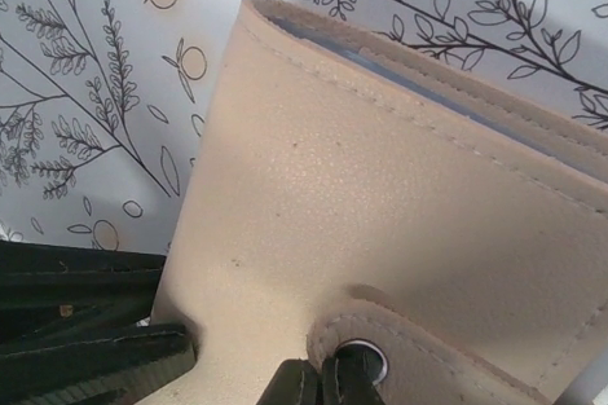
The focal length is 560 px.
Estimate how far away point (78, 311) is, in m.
0.115
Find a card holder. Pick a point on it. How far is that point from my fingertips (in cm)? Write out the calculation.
Where the fingertips would meet: pixel (327, 387), depth ≈ 9.5 cm
Card holder: pixel (404, 192), depth ≈ 8.3 cm
Ahead = object depth - fingertip depth = 8.3 - 9.5 = -1.2 cm
Right of the fingertips ≈ 1.1 cm
Down from the fingertips ≈ -3.4 cm
Straight-line distance = sqrt(ahead^2 + right^2 + down^2) = sqrt((-1.2)^2 + 1.1^2 + (-3.4)^2) = 3.8 cm
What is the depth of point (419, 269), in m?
0.086
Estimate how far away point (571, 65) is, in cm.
8.5
